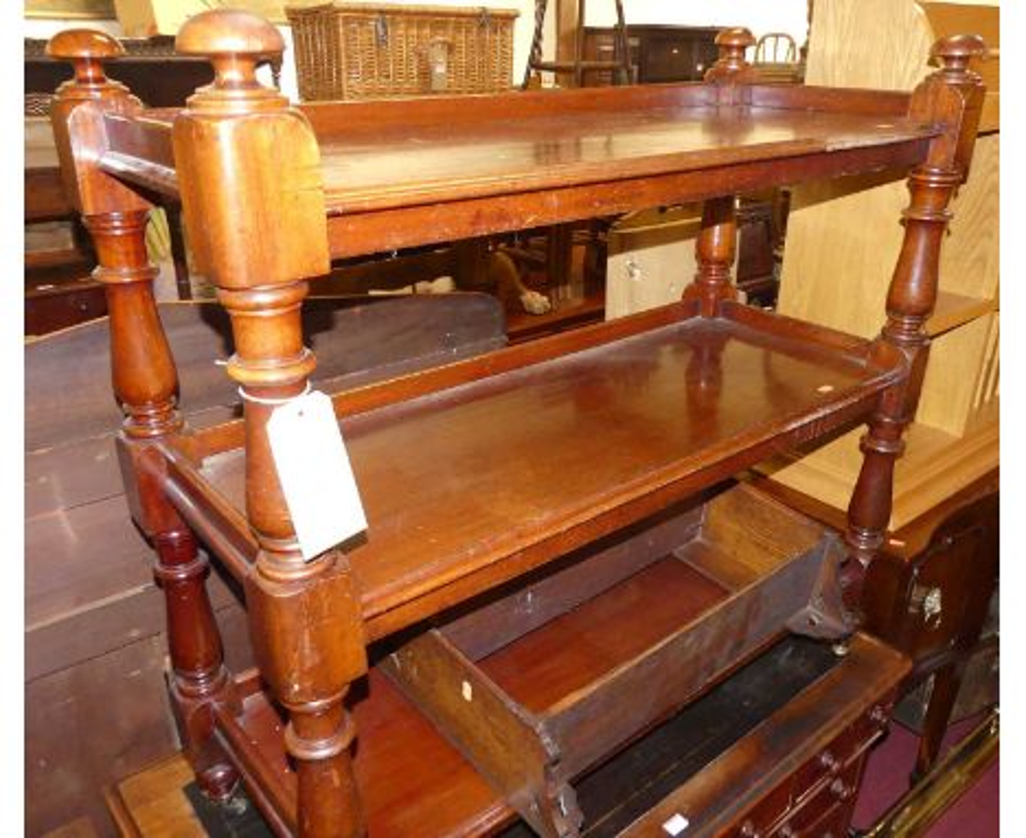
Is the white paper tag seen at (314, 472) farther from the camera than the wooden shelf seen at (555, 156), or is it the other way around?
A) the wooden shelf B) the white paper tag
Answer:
A) the wooden shelf
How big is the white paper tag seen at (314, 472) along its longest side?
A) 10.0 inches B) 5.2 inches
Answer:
B) 5.2 inches
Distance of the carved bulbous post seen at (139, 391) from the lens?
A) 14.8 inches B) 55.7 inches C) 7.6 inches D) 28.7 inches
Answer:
B) 55.7 inches
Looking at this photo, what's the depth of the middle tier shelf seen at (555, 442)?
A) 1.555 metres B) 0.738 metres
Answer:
A) 1.555 metres
